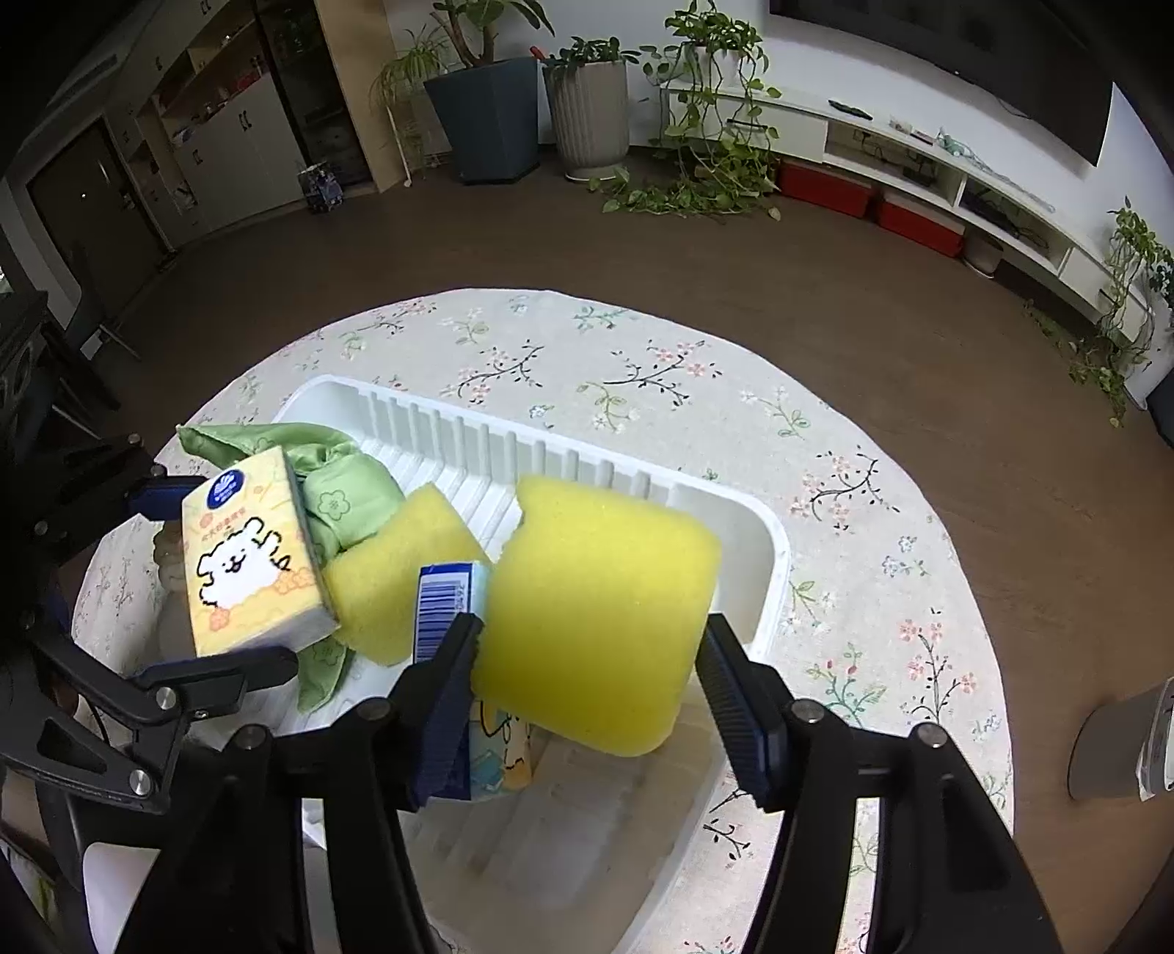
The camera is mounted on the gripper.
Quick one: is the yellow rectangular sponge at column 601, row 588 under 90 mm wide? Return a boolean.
True

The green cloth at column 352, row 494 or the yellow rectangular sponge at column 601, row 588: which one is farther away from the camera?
green cloth

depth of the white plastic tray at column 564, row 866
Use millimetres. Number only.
132

